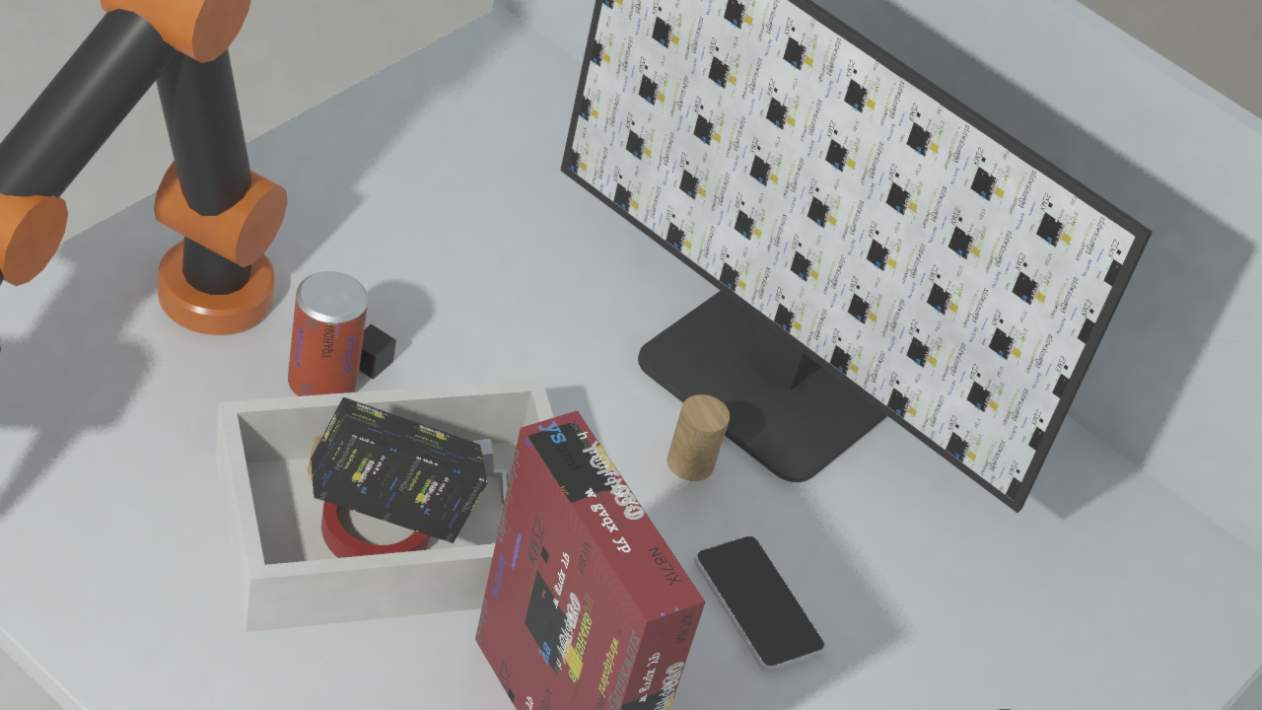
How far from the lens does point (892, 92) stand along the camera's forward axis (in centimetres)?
199.1

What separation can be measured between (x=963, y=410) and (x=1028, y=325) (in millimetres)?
137

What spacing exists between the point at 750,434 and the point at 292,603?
0.50 metres

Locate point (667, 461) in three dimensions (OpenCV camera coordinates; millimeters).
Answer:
(35, 102, 2205)

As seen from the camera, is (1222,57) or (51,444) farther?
(1222,57)

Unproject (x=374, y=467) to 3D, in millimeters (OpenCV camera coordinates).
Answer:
(-219, 96, 1965)

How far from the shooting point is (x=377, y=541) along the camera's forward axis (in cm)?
207.7

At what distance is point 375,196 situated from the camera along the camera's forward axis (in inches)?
93.97

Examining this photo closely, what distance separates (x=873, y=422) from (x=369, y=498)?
0.56 metres

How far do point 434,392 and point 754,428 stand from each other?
1.083ft

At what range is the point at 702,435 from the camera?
84.59 inches

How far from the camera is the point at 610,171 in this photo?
2.29 meters

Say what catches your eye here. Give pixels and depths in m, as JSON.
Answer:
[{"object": "monitor", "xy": [845, 238], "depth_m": 2.116}, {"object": "can", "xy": [327, 334], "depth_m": 2.104}]

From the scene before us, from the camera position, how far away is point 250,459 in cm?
210.9

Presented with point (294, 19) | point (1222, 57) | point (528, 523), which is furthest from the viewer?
point (1222, 57)

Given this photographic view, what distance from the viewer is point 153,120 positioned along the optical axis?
3429mm

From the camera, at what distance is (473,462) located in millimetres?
2008
